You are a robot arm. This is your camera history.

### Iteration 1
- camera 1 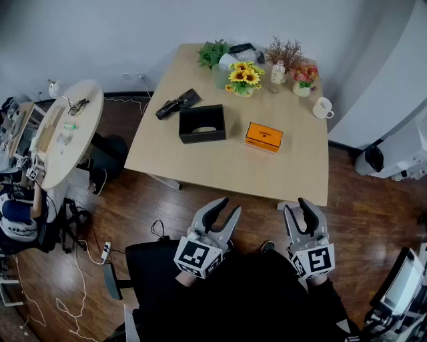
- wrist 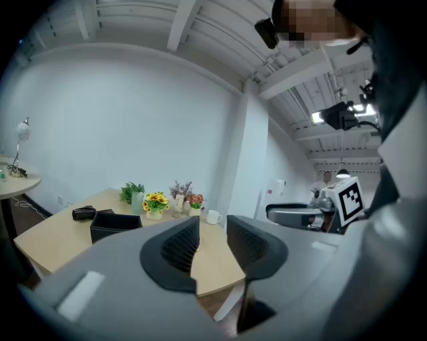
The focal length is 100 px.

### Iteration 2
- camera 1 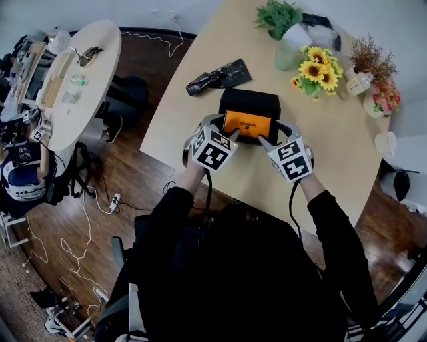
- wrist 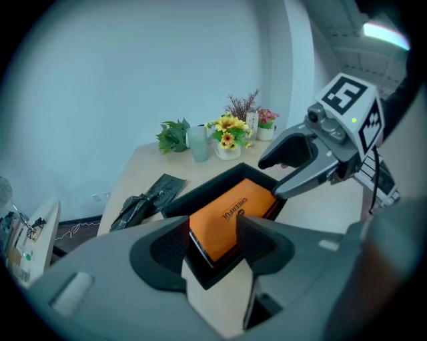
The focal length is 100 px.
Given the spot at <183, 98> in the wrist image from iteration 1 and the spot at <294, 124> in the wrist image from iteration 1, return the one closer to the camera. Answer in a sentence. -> From the camera's viewpoint, the closer of the spot at <183, 98> in the wrist image from iteration 1 and the spot at <294, 124> in the wrist image from iteration 1 is the spot at <183, 98> in the wrist image from iteration 1.
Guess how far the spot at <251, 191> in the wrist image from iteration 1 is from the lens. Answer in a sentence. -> The camera depth at the spot at <251, 191> in the wrist image from iteration 1 is 1.33 meters.
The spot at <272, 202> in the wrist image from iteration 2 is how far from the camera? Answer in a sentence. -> In camera coordinates, the spot at <272, 202> in the wrist image from iteration 2 has a depth of 0.16 meters.
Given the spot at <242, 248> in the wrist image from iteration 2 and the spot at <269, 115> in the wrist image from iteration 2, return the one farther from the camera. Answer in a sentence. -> Between the spot at <242, 248> in the wrist image from iteration 2 and the spot at <269, 115> in the wrist image from iteration 2, the one lying at greater depth is the spot at <269, 115> in the wrist image from iteration 2.
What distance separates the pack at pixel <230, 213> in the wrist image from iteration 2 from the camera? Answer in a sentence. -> The pack at pixel <230, 213> in the wrist image from iteration 2 appears at a camera distance of 0.15 meters.
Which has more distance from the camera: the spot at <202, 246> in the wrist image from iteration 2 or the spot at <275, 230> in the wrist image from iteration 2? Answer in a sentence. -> For the spot at <275, 230> in the wrist image from iteration 2 versus the spot at <202, 246> in the wrist image from iteration 2, the deeper object is the spot at <202, 246> in the wrist image from iteration 2.
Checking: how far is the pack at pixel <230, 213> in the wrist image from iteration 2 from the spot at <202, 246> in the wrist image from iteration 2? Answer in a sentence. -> As the crow flies, the pack at pixel <230, 213> in the wrist image from iteration 2 to the spot at <202, 246> in the wrist image from iteration 2 is 0.06 meters.
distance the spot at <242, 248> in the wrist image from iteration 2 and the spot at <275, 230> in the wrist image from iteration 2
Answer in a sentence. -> Going straight from the spot at <242, 248> in the wrist image from iteration 2 to the spot at <275, 230> in the wrist image from iteration 2 covers 0.05 meters.
